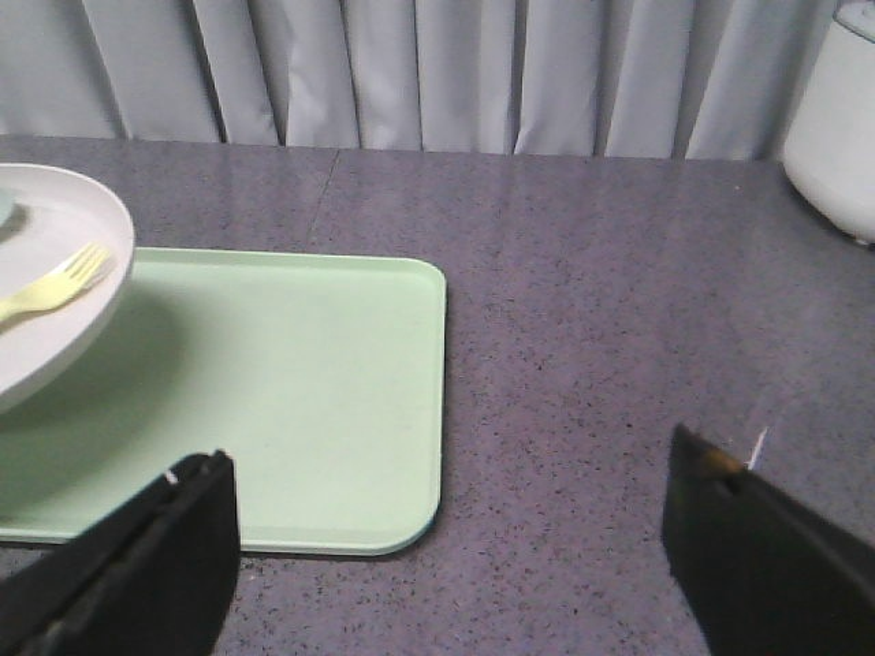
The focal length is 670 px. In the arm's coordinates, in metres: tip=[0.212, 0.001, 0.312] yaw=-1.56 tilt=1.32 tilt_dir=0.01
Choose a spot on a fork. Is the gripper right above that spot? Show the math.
Fork: at (77, 272)
Where the gripper would land: below the image
Offset right in the image ~ -0.219 m
Offset up in the image ~ 0.269 m
Image right, in the arm's axes = (cos(yaw), sin(yaw)) = (cos(-1.56), sin(-1.56)) = (0.011, -1.000)
Image up, in the arm's axes = (-sin(yaw), cos(yaw)) = (1.000, 0.011)
Move = offset right * image right + offset up * image up = -0.219 * (0.011, -1.000) + 0.269 * (1.000, 0.011) = (0.267, 0.222) m
New position = tip + move = (0.212, 0.001) + (0.267, 0.222) = (0.479, 0.223) m
Length of the move = sqrt(0.267**2 + 0.222**2) = 0.347 m
Lined up (within 0.02 m)? 0.347 >= 0.02, so no
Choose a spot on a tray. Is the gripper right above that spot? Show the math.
Tray: at (295, 362)
Where the gripper would land: below the image
Offset right in the image ~ -0.097 m
Offset up in the image ~ 0.268 m
Image right, in the arm's axes = (cos(yaw), sin(yaw)) = (cos(-1.56), sin(-1.56)) = (0.011, -1.000)
Image up, in the arm's axes = (-sin(yaw), cos(yaw)) = (1.000, 0.011)
Move = offset right * image right + offset up * image up = -0.097 * (0.011, -1.000) + 0.268 * (1.000, 0.011) = (0.267, 0.100) m
New position = tip + move = (0.212, 0.001) + (0.267, 0.100) = (0.479, 0.101) m
Length of the move = sqrt(0.267**2 + 0.100**2) = 0.285 m
Lined up (within 0.02 m)? 0.285 >= 0.02, so no
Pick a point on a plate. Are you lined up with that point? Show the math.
Plate: at (64, 211)
Where the gripper would land: below the image
Offset right in the image ~ -0.243 m
Offset up in the image ~ 0.319 m
Image right, in the arm's axes = (cos(yaw), sin(yaw)) = (cos(-1.56), sin(-1.56)) = (0.011, -1.000)
Image up, in the arm's axes = (-sin(yaw), cos(yaw)) = (1.000, 0.011)
Move = offset right * image right + offset up * image up = -0.243 * (0.011, -1.000) + 0.319 * (1.000, 0.011) = (0.316, 0.247) m
New position = tip + move = (0.212, 0.001) + (0.316, 0.247) = (0.528, 0.248) m
Length of the move = sqrt(0.316**2 + 0.247**2) = 0.401 m
Lined up (within 0.02 m)? 0.401 >= 0.02, so no
